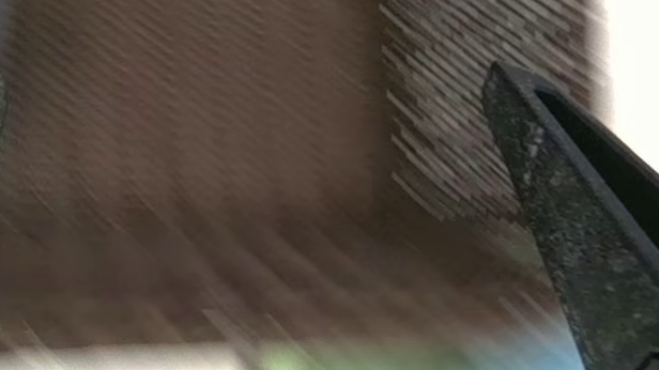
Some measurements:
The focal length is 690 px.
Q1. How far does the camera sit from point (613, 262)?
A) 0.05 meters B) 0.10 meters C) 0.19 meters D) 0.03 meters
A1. B

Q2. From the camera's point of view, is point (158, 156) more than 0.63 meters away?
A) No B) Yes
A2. A

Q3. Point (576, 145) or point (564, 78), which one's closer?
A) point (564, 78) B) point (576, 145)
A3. B

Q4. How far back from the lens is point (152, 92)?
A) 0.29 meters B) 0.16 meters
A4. A

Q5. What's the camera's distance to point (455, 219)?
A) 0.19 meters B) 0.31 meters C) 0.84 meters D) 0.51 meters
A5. B

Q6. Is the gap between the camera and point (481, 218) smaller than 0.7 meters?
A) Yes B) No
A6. A

